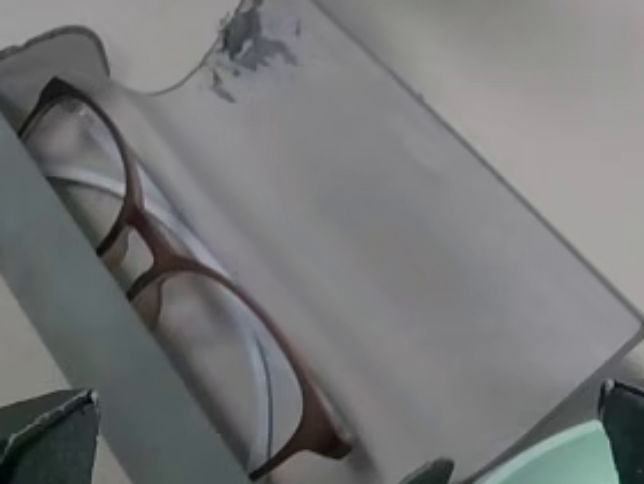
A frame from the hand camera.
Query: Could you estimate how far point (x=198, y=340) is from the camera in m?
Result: Approximately 0.22 metres
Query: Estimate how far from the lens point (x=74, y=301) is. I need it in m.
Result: Approximately 0.22 metres
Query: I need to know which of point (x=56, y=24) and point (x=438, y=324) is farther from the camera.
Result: Point (x=56, y=24)
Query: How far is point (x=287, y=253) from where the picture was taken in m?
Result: Approximately 0.26 metres
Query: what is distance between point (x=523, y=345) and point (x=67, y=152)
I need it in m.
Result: Approximately 0.14 metres
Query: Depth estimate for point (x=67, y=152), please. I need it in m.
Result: Approximately 0.25 metres
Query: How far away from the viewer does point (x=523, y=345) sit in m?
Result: Approximately 0.26 metres
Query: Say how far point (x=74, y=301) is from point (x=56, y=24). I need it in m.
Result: Approximately 0.13 metres
